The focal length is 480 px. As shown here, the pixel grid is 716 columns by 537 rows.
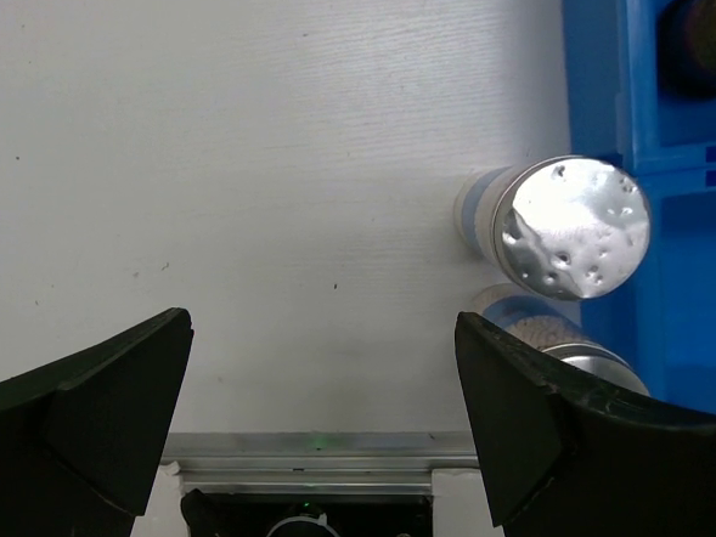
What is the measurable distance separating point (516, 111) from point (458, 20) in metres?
0.071

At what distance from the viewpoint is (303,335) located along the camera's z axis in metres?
0.363

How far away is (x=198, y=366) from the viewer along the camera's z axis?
374 mm

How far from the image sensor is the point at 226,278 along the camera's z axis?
360 mm

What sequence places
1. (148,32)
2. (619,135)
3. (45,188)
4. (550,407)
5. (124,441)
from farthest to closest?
(45,188) → (148,32) → (619,135) → (124,441) → (550,407)

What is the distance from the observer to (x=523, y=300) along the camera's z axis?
0.967 ft

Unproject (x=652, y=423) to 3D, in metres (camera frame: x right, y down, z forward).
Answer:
(0.038, 0.020, 0.062)

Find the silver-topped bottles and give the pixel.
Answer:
(552,337)

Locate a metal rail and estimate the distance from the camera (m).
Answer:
(310, 446), 0.383 m

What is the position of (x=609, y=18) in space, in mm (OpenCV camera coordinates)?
(118, -118, 228)

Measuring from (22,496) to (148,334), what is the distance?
51 millimetres

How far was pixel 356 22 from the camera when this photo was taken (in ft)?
1.057

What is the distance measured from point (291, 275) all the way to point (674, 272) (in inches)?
10.45

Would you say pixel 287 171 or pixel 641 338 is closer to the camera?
pixel 641 338

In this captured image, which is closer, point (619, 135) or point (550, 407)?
point (550, 407)

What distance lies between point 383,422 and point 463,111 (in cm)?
23.5

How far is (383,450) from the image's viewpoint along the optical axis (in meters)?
0.376

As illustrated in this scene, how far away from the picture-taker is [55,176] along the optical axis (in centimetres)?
35.9

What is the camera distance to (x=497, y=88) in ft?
1.056
